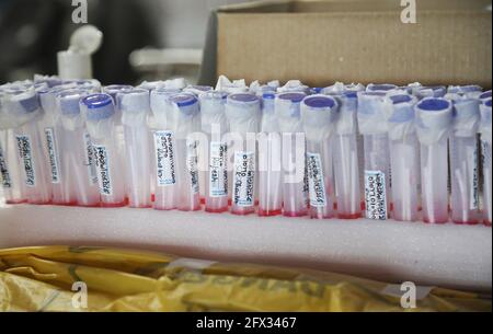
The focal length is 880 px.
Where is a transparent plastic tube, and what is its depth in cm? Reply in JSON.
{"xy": [403, 156], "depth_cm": 54.9}
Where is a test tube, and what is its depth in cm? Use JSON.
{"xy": [375, 153], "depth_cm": 55.5}
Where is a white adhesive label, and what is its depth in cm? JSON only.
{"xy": [473, 181], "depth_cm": 54.3}
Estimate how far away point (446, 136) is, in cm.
53.2
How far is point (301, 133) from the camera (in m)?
0.557
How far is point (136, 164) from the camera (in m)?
0.592
